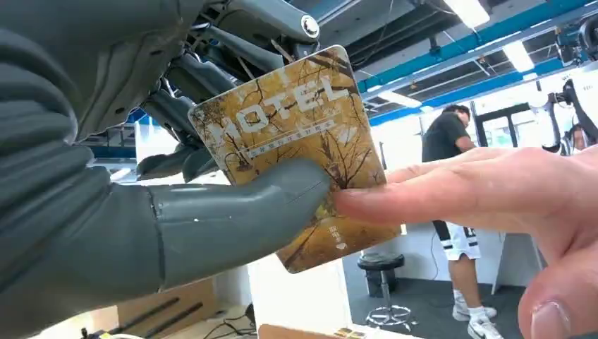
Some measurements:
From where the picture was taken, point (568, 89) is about 1376 millimetres away.
